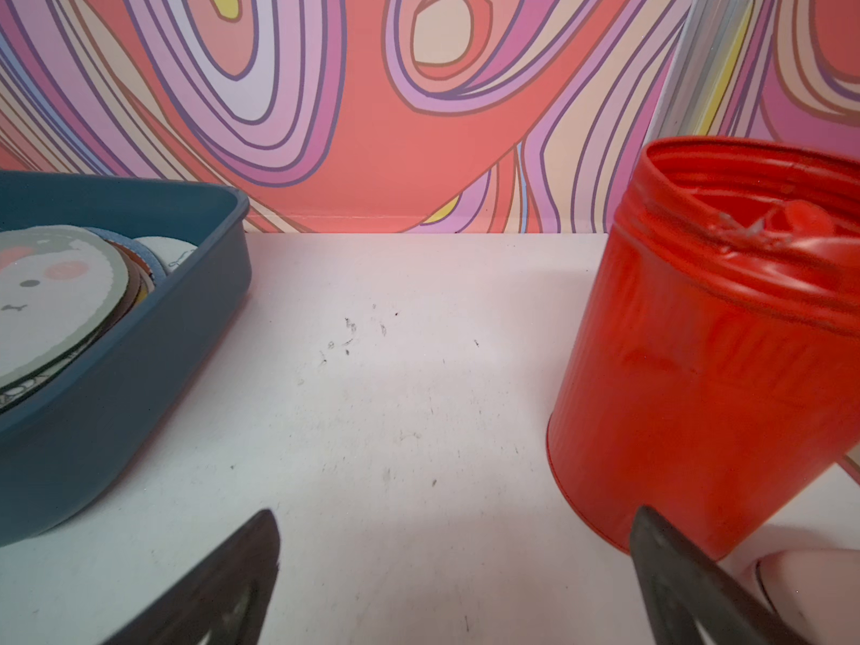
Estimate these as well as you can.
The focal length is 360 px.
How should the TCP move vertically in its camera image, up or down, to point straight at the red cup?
up

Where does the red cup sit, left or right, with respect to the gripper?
right

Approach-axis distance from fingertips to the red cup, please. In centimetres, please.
2.7 cm

